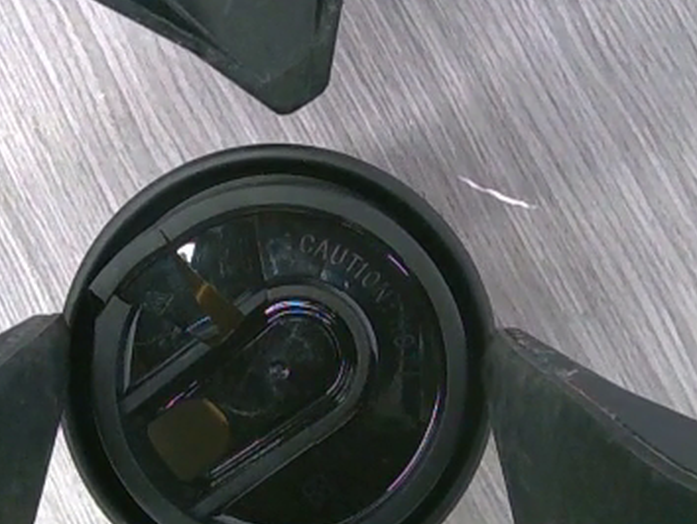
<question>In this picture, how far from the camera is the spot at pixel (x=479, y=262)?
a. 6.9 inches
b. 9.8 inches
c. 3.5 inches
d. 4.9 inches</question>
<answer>b</answer>
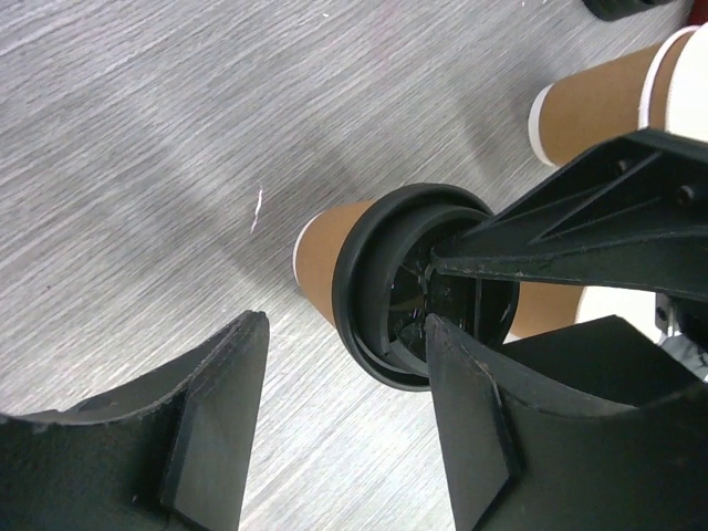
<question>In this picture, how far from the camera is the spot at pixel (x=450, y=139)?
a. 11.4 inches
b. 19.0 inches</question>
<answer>a</answer>
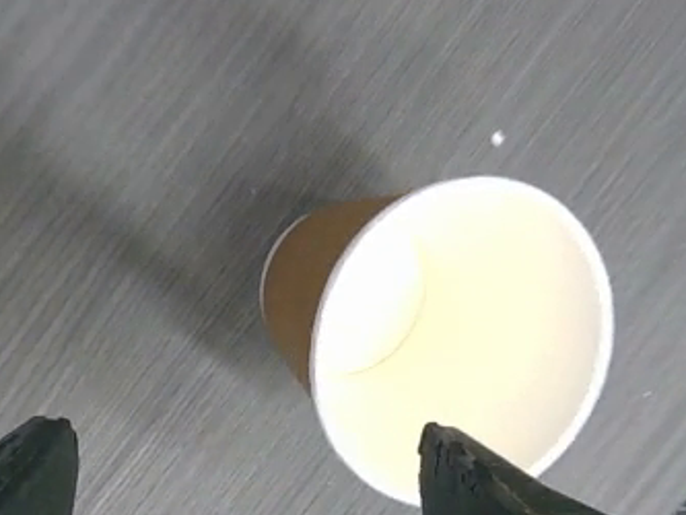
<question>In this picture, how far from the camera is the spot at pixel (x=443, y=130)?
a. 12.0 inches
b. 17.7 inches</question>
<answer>a</answer>
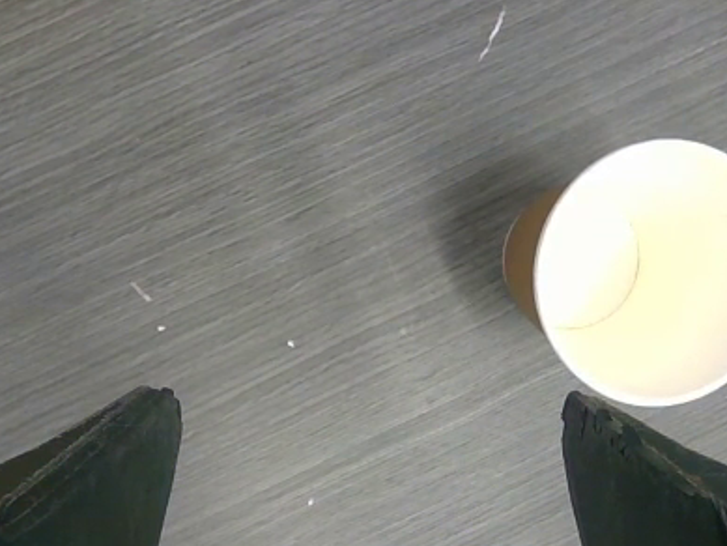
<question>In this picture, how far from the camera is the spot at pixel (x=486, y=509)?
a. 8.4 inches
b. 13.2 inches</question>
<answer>b</answer>
